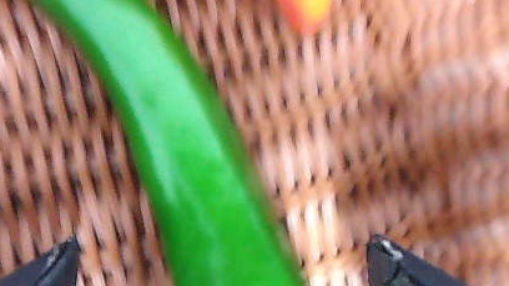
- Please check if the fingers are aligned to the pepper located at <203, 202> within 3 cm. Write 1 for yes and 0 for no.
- 1
